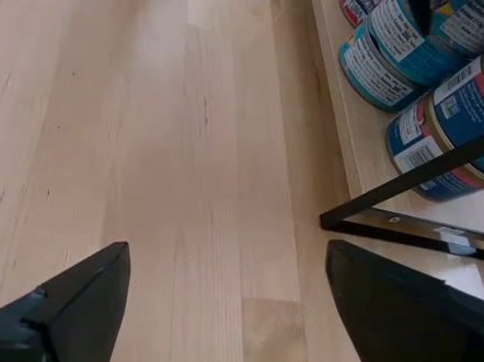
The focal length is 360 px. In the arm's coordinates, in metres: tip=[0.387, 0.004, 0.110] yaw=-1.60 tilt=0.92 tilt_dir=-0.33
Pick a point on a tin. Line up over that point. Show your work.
Tin: at (417, 141)
Spot straight below the gripper: (141, 318)
Error right in the image ≈ 0.173 m
Error up in the image ≈ 0.120 m
Image right, in the arm's axes = (cos(yaw), sin(yaw)) = (cos(-1.60), sin(-1.60)) = (-0.029, -1.000)
Image up, in the arm's axes = (-sin(yaw), cos(yaw)) = (1.000, -0.029)
Move = error right × image right + error up × image up = 0.173 × (-0.029, -1.000) + 0.120 × (1.000, -0.029) = (0.115, -0.176) m
New position = tip + move = (0.387, 0.004) + (0.115, -0.176) = (0.502, -0.172) m
Length of the move = √(0.115² + (-0.176)²) = 0.210 m
Lined up before the move (within 0.02 m)? 0.210 ≥ 0.02, so no
